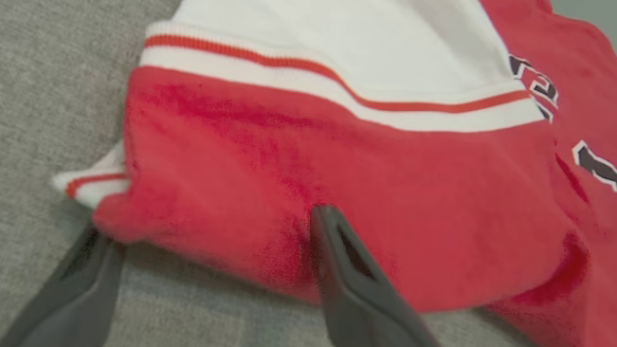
true distance the spot at pixel (54, 321) to the spot at pixel (174, 106) (cm): 6.3
true distance the red hem at (357, 153) to the spot at pixel (317, 58) (cm): 3.2
true distance the spot at pixel (335, 174) to the spot at pixel (563, 278) (cm): 8.7
true distance the spot at pixel (10, 34) to the spot at pixel (455, 176) (cm): 13.2
